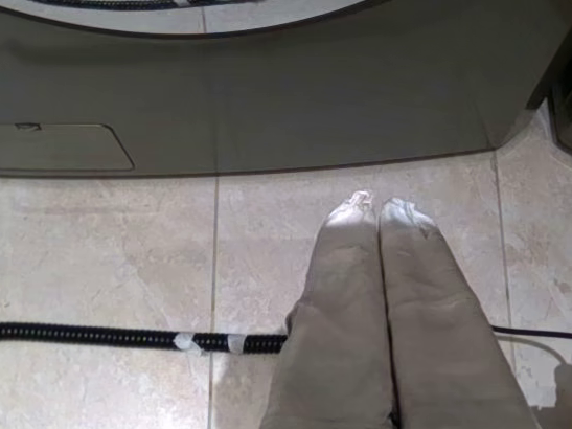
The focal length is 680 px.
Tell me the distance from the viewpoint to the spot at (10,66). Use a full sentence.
The spot at (10,66) has a depth from the camera of 599 millimeters.
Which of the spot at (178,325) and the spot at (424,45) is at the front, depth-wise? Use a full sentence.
Depth-wise, of the spot at (178,325) and the spot at (424,45), the nearer is the spot at (424,45).
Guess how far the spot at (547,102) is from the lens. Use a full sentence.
The estimated depth of the spot at (547,102) from the camera is 854 millimeters.
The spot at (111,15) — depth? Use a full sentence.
The distance from the camera to the spot at (111,15) is 517 millimeters.
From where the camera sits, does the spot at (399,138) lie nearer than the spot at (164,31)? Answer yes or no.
No.
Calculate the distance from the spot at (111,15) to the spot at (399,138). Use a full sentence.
The vector from the spot at (111,15) to the spot at (399,138) has a length of 355 millimeters.
